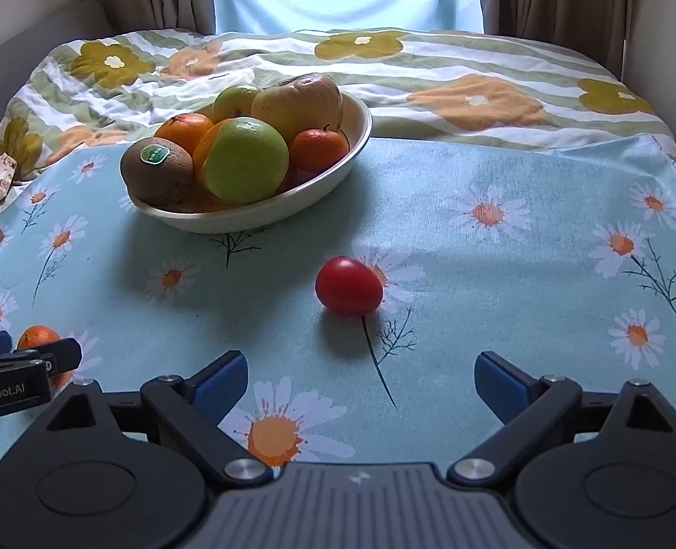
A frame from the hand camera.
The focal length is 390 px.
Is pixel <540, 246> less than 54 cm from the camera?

Yes.

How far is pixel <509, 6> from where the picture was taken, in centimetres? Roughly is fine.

The depth is 108 cm.

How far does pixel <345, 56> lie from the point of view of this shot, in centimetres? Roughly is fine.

I'd say 96 cm.

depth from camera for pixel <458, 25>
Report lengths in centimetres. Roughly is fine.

About 128 cm from the camera.

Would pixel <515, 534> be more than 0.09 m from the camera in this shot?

No.

